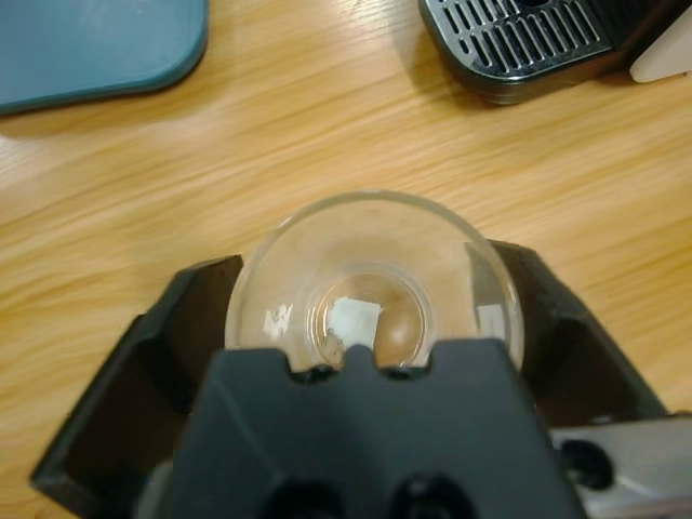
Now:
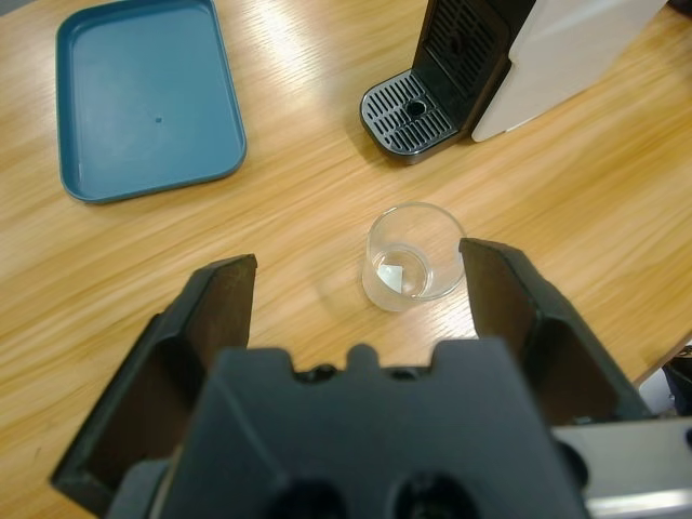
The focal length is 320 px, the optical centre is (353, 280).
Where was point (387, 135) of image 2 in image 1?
[466, 37]
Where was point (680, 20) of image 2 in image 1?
out of view
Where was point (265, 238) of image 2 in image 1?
[211, 208]
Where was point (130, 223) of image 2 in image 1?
[16, 154]
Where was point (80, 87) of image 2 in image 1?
out of view
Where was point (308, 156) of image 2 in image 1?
[313, 67]
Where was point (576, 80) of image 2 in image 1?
out of view
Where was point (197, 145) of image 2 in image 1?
[133, 32]
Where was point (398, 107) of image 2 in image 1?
out of view
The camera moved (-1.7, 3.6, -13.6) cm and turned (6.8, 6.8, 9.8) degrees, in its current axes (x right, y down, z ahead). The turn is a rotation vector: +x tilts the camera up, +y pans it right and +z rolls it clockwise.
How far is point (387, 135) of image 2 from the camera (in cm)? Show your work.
Match in image 1: (466, 37)
Lens distortion: small
With the camera's turn undone = (466, 37) rotated by (-6.8, -6.8, -9.8) degrees = (383, 87)
Shift in y = 87 - 135 = -48 px
Pixels from centre = 87 - 280 = -193 px
Depth = (focal length × move down - pixels from centre × move ahead) / shift = (320 × 3.6 - (-193) × (-13.6)) / (-48) = (1152 - 2624.8) / (-48) = -1472.8 / (-48) = 30.7 cm
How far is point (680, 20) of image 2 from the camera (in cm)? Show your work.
Match in image 1: out of view, so can't triangulate
Estimated depth ≈ 40.1 cm
